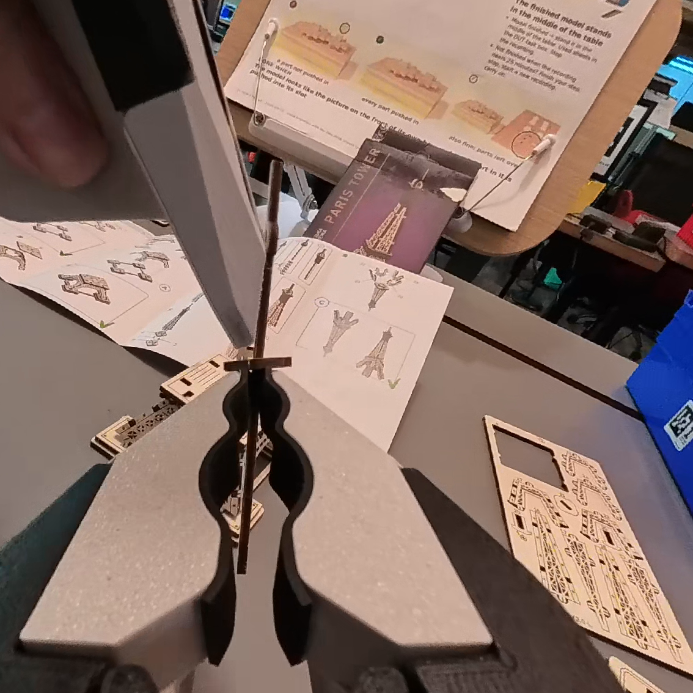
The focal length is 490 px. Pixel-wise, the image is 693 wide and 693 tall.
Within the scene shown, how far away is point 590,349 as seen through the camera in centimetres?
64.6

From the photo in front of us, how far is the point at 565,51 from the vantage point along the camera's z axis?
18.33 inches

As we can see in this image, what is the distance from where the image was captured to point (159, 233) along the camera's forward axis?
43.8 centimetres

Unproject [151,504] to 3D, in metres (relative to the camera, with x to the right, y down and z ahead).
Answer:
(-0.034, 0.027, 0.076)

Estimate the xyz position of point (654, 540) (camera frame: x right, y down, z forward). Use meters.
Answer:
(0.189, 0.127, 0.343)

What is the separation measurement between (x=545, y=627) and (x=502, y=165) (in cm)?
43.9

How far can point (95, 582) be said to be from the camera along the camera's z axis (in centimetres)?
6.1

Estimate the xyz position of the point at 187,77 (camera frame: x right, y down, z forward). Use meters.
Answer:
(-0.028, -0.044, 0.086)

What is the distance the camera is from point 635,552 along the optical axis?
31.7 centimetres

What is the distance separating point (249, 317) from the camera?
0.408 feet

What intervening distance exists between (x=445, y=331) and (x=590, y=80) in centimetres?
21.9

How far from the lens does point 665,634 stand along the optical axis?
265 mm

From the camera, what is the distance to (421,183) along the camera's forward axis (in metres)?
0.42

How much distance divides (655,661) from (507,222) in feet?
1.03

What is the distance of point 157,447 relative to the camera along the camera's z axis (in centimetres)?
9.0
